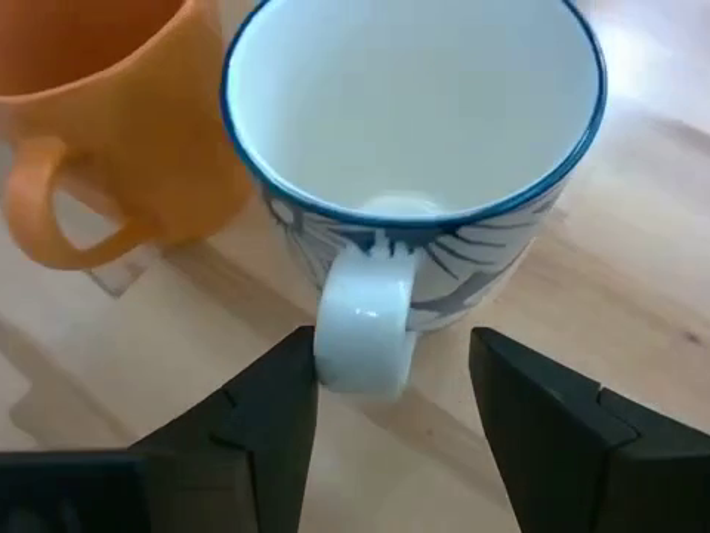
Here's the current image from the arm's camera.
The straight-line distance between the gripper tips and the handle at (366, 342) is 2.0 centimeters.
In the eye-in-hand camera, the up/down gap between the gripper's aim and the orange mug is 6.8 centimeters up.
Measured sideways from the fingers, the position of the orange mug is 13.1 centimeters to the left.
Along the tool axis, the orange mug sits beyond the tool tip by 9.3 centimeters.
